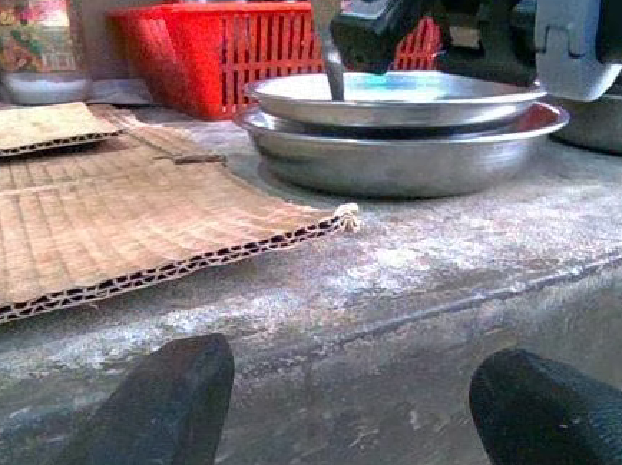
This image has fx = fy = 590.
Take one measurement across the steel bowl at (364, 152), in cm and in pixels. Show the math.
Actual span ≈ 12.3 cm
Endpoints: (262, 154), (537, 149)
Span in pixels = √((537 - 262)² + (154 - 149)²) = 275 px
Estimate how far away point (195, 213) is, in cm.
21.9
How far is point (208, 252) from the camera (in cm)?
16.2
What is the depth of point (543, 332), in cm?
19.1
